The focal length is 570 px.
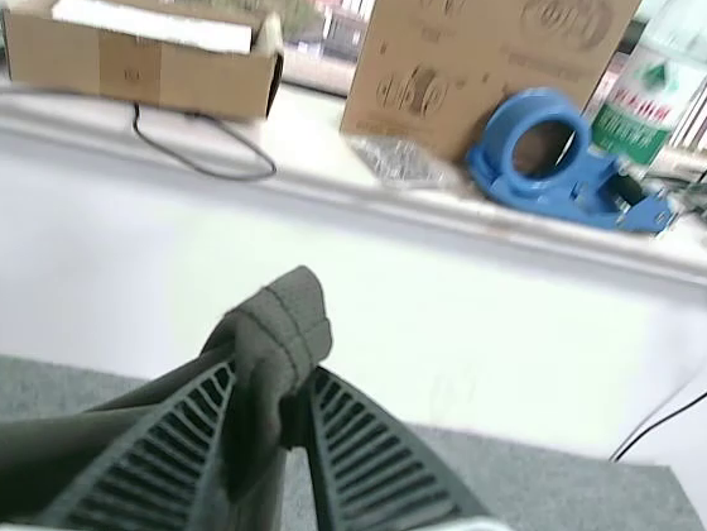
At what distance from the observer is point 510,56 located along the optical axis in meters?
0.525

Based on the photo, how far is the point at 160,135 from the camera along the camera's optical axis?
456 mm

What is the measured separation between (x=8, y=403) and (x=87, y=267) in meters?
0.137

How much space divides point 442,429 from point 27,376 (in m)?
0.414

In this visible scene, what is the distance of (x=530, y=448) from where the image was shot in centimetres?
62.7

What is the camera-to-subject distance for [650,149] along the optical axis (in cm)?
60.0

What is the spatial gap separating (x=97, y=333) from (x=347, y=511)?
0.511 metres

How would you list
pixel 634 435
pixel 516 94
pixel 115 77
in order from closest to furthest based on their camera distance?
pixel 115 77, pixel 516 94, pixel 634 435

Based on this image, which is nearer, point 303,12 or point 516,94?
point 516,94

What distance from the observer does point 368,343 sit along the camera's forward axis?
1.898ft

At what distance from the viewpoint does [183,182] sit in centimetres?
47.5

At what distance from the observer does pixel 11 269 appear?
0.497 m

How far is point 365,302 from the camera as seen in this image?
55.4 centimetres

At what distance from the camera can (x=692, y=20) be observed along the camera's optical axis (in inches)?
21.21

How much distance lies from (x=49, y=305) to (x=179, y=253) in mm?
132

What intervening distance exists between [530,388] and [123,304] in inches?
16.71

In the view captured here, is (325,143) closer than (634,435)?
Yes

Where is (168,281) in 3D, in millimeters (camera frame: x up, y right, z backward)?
(-14, -169, -519)

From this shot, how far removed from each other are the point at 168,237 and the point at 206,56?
156 mm

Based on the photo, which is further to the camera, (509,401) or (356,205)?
(509,401)

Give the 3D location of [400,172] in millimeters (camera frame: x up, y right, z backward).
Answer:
(86, 44, -530)

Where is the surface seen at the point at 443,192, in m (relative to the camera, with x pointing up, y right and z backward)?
(0.065, 0.080, -0.515)

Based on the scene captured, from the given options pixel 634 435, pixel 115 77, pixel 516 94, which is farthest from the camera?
pixel 634 435
